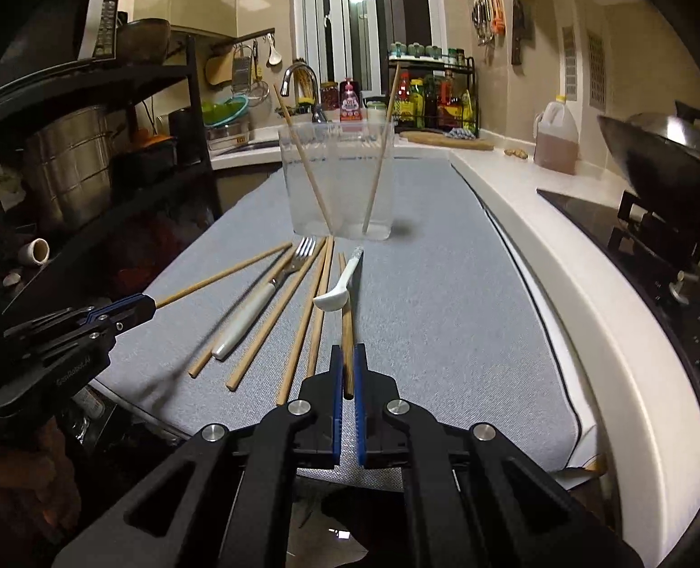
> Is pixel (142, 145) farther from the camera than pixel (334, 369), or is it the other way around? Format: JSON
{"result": "pixel (142, 145)"}
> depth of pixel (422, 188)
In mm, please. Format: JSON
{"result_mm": 536}
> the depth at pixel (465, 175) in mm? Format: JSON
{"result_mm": 563}
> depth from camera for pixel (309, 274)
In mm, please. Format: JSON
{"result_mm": 308}
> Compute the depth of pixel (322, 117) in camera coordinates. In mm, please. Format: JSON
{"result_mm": 1081}
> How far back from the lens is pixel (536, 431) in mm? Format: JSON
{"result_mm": 139}
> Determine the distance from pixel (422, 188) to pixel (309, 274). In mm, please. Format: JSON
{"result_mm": 353}
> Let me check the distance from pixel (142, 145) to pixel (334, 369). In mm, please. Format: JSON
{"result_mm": 889}
